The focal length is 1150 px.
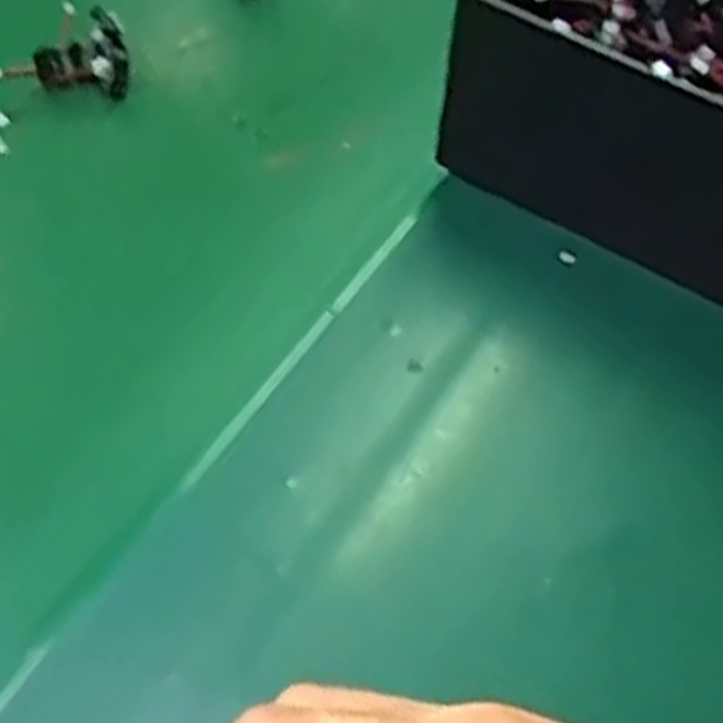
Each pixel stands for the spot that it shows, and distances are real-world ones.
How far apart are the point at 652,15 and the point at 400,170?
12.0 cm

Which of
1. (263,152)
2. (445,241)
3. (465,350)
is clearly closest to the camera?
(465,350)

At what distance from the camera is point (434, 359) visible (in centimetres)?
42.0

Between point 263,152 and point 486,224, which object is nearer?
point 486,224

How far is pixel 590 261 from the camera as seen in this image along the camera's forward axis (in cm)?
45.9

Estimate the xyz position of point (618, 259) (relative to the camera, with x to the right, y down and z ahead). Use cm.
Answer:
(10.1, -4.0, 45.8)

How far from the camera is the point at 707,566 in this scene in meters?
0.42

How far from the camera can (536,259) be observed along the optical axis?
45.8cm

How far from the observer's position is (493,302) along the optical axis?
445 millimetres

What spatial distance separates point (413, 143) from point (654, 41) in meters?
0.10

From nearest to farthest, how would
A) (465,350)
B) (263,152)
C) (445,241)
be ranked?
(465,350), (445,241), (263,152)

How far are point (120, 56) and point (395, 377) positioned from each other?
227 mm

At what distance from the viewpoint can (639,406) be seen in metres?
0.43

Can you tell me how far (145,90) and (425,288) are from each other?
192 millimetres

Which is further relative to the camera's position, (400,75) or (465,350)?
(400,75)

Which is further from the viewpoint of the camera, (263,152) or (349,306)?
(263,152)

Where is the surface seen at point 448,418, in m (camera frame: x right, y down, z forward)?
(0.031, 0.020, 0.414)

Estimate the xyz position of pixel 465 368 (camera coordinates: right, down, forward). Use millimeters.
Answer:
(37, 2, 421)

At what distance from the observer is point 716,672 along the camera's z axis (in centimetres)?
42.5

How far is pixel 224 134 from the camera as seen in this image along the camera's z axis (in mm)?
534

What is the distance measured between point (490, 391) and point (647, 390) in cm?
6.1

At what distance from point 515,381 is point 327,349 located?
0.229ft

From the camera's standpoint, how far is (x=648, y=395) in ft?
1.42
